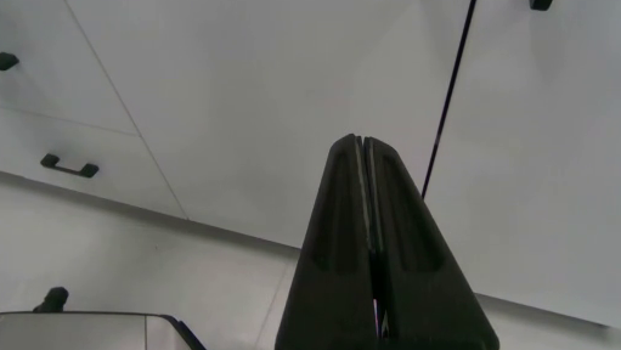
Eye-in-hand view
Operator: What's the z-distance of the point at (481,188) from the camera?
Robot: 45.9 cm
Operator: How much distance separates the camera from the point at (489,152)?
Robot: 41.2 cm
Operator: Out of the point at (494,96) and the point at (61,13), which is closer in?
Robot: the point at (494,96)
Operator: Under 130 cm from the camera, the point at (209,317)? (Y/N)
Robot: Y
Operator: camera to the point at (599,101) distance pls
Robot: 33.0 cm
